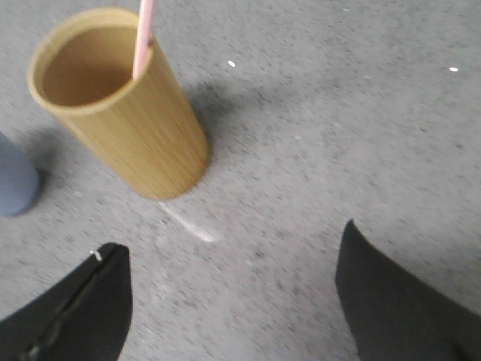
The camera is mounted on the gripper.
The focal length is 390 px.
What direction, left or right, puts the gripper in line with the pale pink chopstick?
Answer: In this image, the pale pink chopstick sits on the gripper's left.
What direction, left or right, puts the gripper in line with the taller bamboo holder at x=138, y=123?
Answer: In this image, the taller bamboo holder sits on the gripper's left.
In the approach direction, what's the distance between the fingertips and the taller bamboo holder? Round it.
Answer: Moving straight along its axis, the tool tip reaches the level of the taller bamboo holder after 13 cm.
